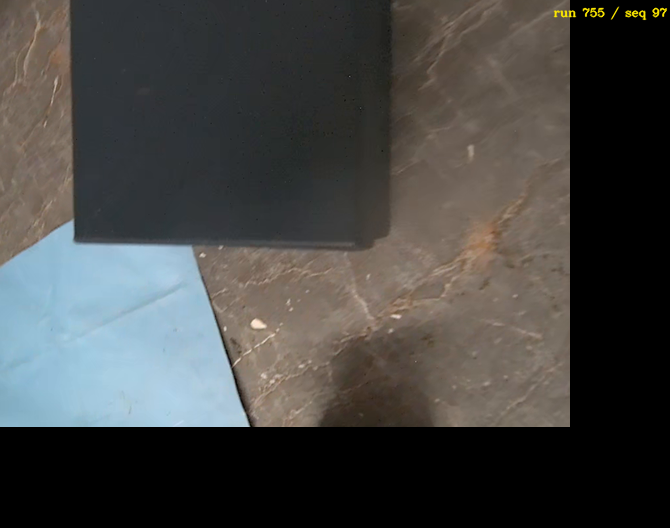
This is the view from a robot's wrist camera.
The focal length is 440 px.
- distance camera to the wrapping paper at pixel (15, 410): 32.0 centimetres
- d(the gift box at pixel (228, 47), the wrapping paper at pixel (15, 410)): 30.8 centimetres
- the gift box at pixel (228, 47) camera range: 16.6 centimetres
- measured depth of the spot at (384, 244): 22.0 centimetres
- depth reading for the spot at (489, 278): 20.2 centimetres
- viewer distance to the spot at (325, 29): 15.2 centimetres
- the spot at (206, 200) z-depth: 17.0 centimetres
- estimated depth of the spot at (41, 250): 30.9 centimetres
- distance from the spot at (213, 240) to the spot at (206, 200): 1.5 centimetres
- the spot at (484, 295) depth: 20.3 centimetres
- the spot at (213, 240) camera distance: 16.8 centimetres
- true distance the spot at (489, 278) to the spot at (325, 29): 12.6 centimetres
